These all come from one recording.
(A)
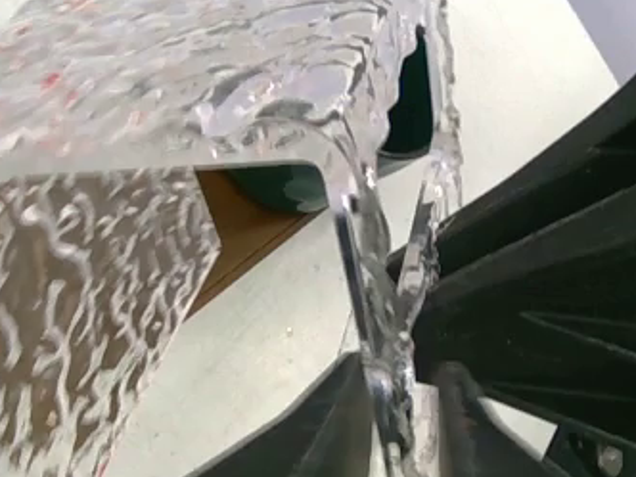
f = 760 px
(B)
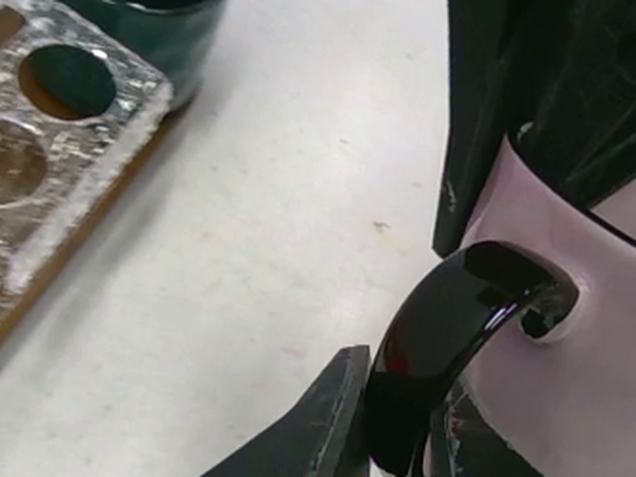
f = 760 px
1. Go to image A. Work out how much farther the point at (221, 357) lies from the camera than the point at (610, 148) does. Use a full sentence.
The point at (221, 357) is more remote from the camera than the point at (610, 148) by 22.7 centimeters.
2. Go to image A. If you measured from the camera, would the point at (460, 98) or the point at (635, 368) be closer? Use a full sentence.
Of the point at (460, 98) and the point at (635, 368), nearest the camera position is the point at (635, 368).
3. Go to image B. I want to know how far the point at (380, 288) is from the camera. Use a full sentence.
Measured from the camera, the point at (380, 288) is 44.0 centimeters away.
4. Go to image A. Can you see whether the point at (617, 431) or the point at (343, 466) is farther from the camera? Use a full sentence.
Measured from the camera, the farther of the point at (617, 431) and the point at (343, 466) is the point at (617, 431).
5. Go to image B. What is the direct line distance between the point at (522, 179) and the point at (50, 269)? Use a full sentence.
The actual distance between the point at (522, 179) and the point at (50, 269) is close to 26.6 centimeters.
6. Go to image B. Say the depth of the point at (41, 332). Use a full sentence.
From where the picture was taken, the point at (41, 332) is about 36.3 centimeters away.
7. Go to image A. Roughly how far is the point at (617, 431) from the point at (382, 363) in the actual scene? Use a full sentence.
The point at (617, 431) and the point at (382, 363) are 5.3 centimeters apart.
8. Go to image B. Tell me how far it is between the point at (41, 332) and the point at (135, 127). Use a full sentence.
The distance from the point at (41, 332) to the point at (135, 127) is 11.3 centimeters.
